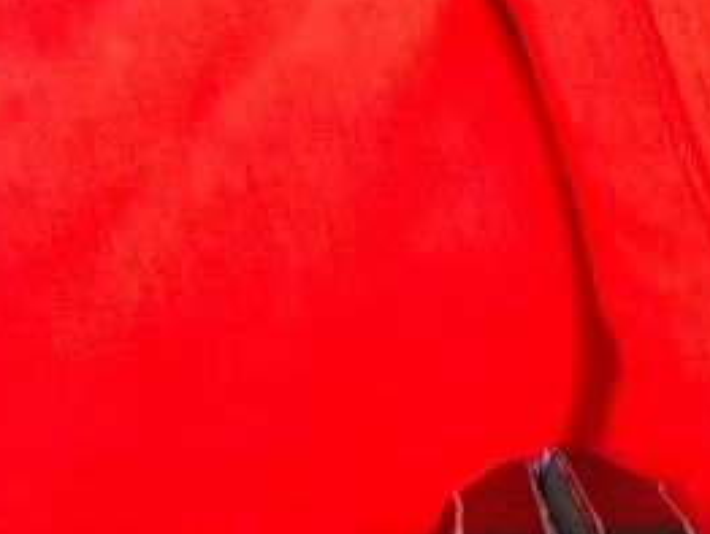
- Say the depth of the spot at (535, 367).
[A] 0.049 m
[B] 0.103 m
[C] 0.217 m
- B
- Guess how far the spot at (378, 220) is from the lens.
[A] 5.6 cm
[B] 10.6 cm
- B
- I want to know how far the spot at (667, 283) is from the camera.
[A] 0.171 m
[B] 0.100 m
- B
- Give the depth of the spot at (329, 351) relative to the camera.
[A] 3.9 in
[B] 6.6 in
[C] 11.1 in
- A
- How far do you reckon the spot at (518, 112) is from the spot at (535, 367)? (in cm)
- 2.9 cm
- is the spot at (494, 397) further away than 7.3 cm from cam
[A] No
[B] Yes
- B
